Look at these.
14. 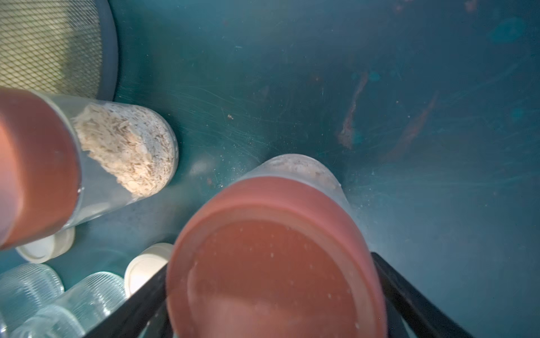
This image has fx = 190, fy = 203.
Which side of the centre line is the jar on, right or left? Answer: left
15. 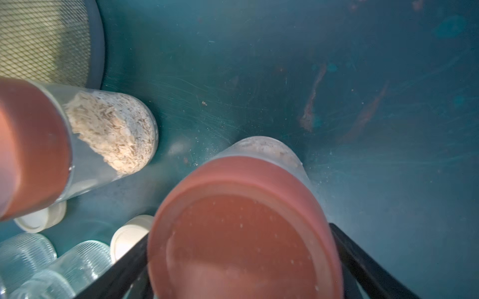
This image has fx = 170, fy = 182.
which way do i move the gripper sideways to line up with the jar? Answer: left
